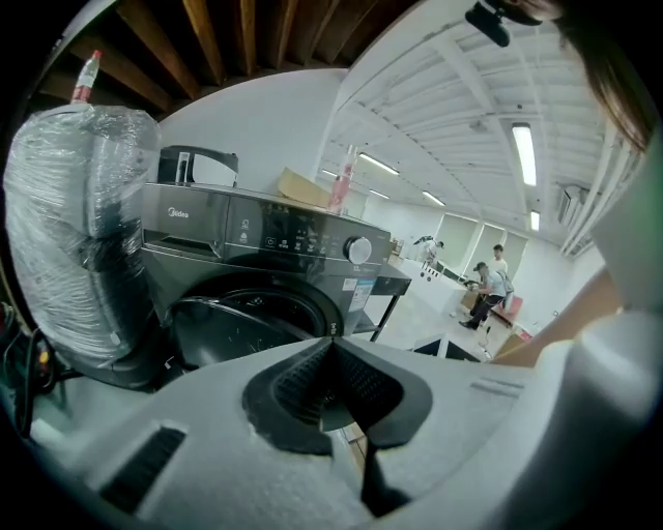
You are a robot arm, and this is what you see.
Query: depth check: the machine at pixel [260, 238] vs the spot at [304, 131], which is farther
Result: spot at [304, 131]
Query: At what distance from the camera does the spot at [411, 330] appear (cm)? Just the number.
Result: 197.6
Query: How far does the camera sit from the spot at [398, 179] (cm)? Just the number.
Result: 436.9
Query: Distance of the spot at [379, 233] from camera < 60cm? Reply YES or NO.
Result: YES.
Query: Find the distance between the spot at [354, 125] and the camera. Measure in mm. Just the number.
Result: 2454
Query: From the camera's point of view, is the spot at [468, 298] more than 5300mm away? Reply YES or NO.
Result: NO.
